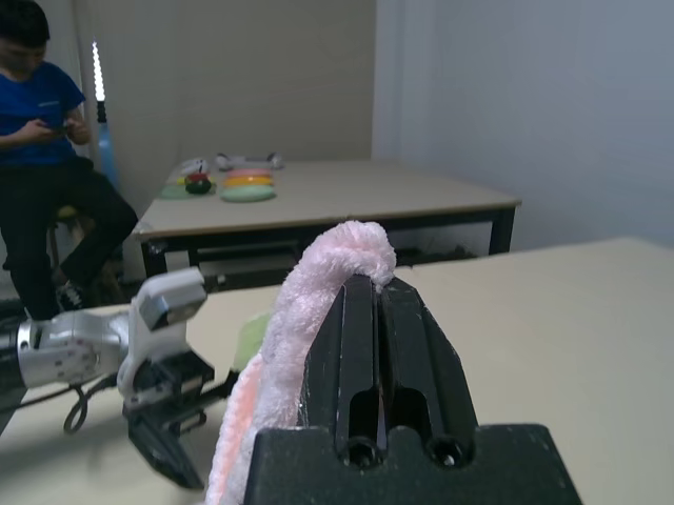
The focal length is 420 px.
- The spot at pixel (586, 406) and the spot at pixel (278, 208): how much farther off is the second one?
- 2.7 ft
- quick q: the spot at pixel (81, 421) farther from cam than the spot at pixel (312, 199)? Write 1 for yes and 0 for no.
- 0
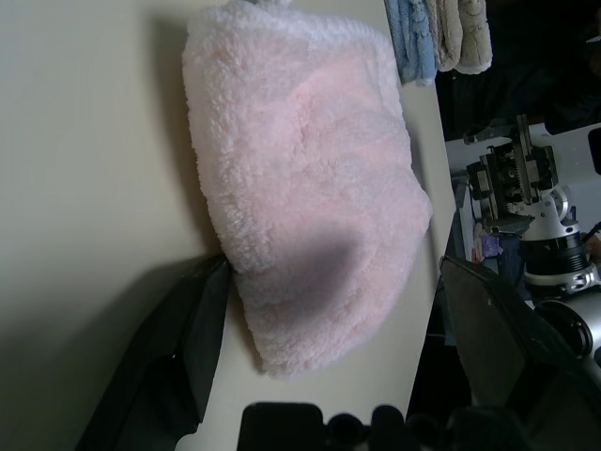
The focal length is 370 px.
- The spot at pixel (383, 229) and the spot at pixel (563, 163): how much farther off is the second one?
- 0.5 ft
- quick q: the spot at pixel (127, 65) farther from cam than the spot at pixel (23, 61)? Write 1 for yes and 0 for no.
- 1
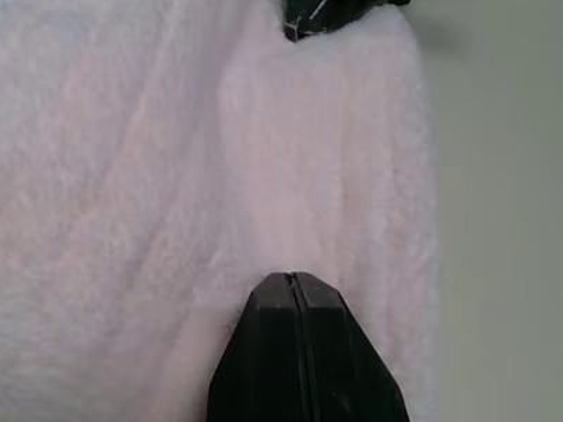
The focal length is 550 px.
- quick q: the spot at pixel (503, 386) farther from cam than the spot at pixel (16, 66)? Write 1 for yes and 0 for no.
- 0
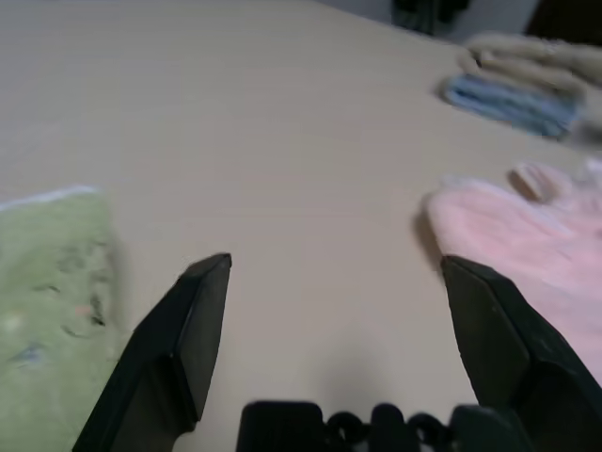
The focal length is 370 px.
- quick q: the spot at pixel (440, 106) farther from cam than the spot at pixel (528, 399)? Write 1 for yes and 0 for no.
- 1
